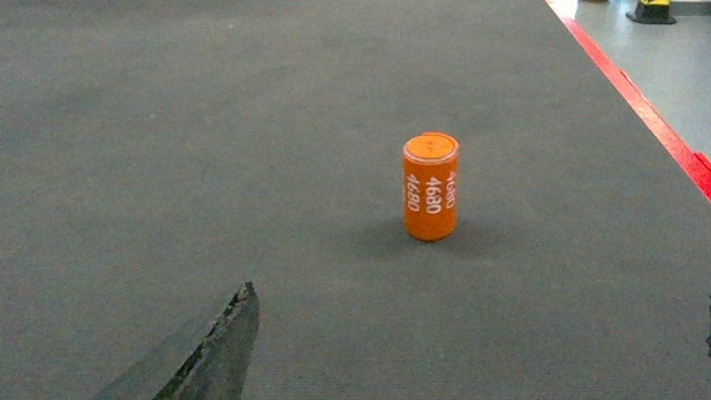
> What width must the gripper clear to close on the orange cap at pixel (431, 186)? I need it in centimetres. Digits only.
4.3
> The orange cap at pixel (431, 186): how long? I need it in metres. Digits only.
0.092
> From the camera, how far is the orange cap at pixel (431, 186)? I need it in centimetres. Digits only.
43.0
